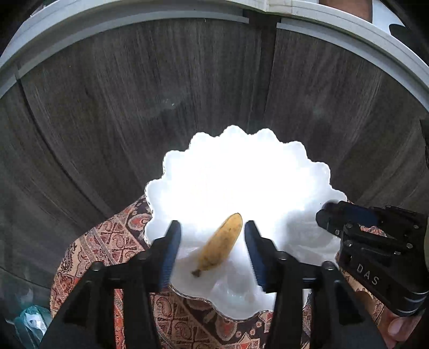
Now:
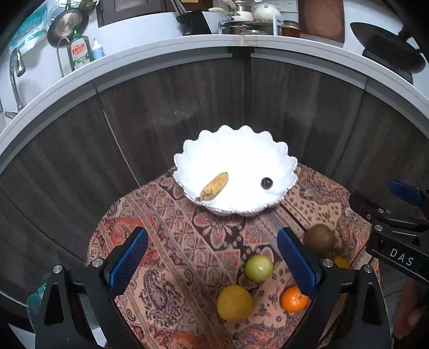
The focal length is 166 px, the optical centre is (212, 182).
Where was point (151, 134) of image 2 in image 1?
[110, 138]
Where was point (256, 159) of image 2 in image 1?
[281, 185]
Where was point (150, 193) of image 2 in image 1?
[113, 242]
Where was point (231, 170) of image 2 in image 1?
[244, 204]
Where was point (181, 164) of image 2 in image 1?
[160, 201]
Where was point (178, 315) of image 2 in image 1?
out of view
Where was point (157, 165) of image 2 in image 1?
[125, 184]
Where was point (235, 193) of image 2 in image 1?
hidden
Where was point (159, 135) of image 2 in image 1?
[124, 140]
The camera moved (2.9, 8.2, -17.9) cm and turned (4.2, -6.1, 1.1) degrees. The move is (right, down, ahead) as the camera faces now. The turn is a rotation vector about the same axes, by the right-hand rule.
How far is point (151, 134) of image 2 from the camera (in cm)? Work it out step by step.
In image 1: (110, 138)
Lens distortion: too large to triangulate
Estimated depth: about 41.7 cm
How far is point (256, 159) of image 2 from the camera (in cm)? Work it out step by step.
In image 1: (281, 185)
Lens distortion: too large to triangulate
Estimated depth: about 43.0 cm
